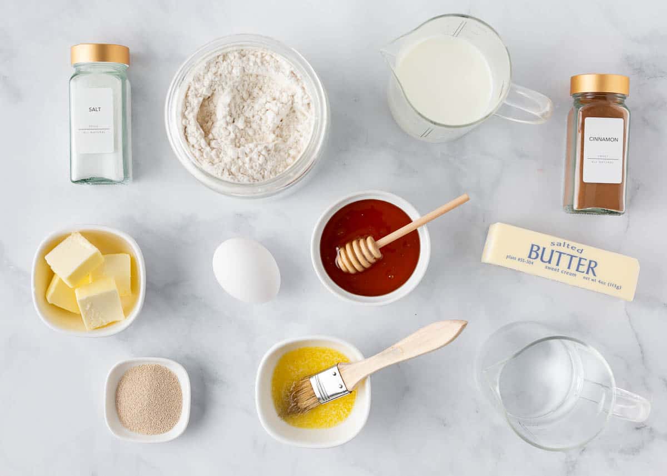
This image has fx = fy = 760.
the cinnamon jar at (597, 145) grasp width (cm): 4.6
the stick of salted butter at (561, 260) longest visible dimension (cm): 12.1
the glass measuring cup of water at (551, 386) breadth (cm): 8.5
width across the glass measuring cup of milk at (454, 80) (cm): 9.4
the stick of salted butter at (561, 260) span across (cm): 3.1
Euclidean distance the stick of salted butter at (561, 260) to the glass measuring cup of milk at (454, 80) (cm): 16.4
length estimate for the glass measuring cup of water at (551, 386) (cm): 13.4
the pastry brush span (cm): 14.9
